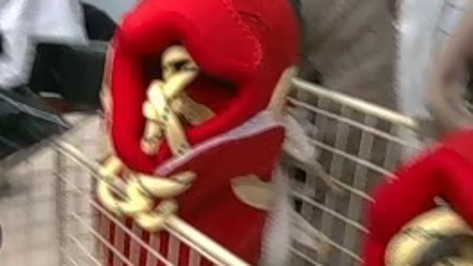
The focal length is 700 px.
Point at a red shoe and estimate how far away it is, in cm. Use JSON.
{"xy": [205, 54], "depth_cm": 22.6}
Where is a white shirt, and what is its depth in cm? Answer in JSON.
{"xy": [38, 9], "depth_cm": 92.0}
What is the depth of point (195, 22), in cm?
22.6
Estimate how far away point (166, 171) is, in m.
0.235
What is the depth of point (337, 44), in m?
0.271
